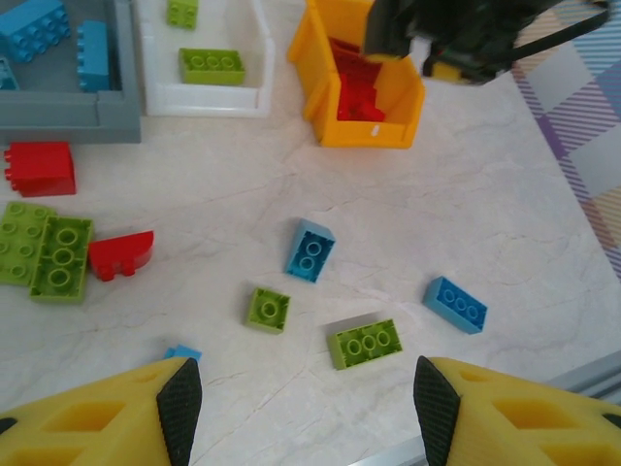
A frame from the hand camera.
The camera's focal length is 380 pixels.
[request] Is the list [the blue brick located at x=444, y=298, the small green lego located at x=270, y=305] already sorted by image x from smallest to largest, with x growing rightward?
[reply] no
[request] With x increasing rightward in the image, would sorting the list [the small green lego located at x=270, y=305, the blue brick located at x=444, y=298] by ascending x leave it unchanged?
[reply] yes
